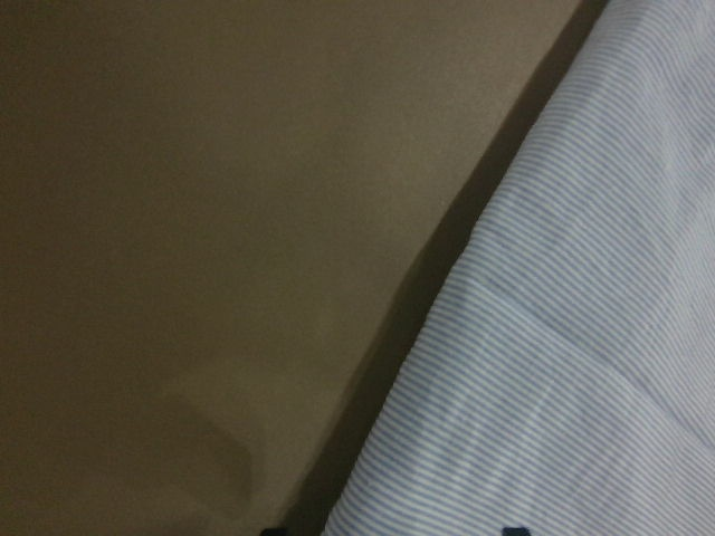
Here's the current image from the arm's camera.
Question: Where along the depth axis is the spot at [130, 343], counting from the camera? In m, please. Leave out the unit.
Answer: 0.148

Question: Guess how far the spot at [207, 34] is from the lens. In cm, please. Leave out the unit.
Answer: 14.6

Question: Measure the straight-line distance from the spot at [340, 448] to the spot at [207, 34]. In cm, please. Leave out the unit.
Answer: 13.8

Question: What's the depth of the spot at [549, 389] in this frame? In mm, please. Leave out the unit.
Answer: 206

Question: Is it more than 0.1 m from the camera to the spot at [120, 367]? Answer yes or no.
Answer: Yes

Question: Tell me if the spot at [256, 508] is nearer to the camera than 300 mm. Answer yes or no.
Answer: Yes

